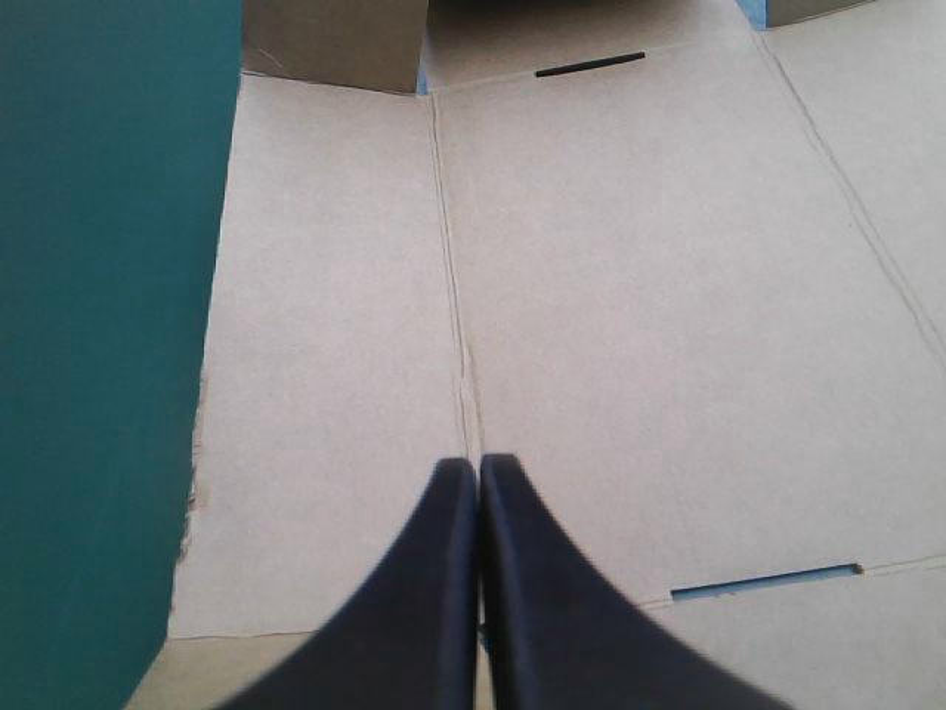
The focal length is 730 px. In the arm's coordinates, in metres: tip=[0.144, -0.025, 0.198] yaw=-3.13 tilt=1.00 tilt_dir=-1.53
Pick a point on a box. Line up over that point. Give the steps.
Box: pixel (621, 296)
Where the gripper would land: (495, 675)
Error right in the image ≈ 0.057 m
Error up in the image ≈ 0.135 m
Image right, in the arm's axes = (cos(yaw), sin(yaw)) = (cos(-3.13), sin(-3.13)) = (-1.000, -0.012)
Image up, in the arm's axes = (-sin(yaw), cos(yaw)) = (0.012, -1.000)
Move = error right × image right + error up × image up = 0.057 × (-1.000, -0.012) + 0.135 × (0.012, -1.000) = (-0.055, -0.136) m
Target = tip + move = (0.144, -0.025) + (-0.055, -0.136) = (0.089, -0.161) m
Distance to move = √((-0.055)² + (-0.136)²) = 0.147 m
Lined up before the move (within 0.02 m)? 0.147 ≥ 0.02, so no
